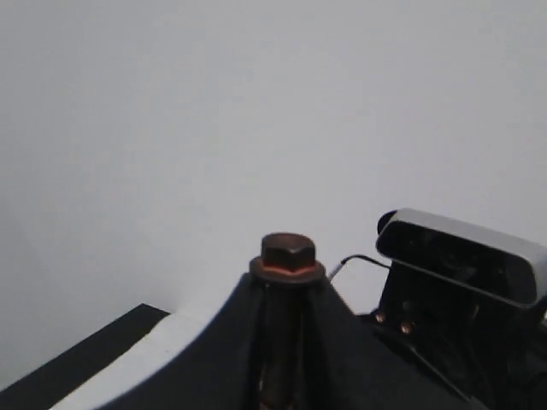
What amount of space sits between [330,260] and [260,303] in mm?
569

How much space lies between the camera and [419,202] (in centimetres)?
59.0

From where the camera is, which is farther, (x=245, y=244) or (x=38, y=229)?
(x=38, y=229)

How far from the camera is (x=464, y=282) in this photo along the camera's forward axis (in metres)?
0.193

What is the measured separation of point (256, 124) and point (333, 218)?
0.185 m

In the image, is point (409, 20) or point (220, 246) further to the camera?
point (220, 246)

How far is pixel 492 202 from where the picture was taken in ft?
1.854

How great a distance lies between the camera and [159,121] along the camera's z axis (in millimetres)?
694

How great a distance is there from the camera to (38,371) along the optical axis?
58.3 cm

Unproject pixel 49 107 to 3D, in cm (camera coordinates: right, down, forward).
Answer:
(-39.6, -14.1, 75.3)

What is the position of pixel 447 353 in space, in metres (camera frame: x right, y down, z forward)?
(0.080, 0.077, 0.196)

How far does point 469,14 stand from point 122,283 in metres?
0.710

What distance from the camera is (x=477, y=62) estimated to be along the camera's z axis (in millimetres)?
534

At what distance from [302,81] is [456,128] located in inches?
8.56

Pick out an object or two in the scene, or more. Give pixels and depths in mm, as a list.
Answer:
- held bolt [286, 256]: 107 mm

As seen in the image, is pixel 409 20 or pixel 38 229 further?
pixel 38 229

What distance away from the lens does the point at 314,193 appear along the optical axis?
638mm

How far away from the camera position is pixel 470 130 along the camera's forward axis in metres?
0.554
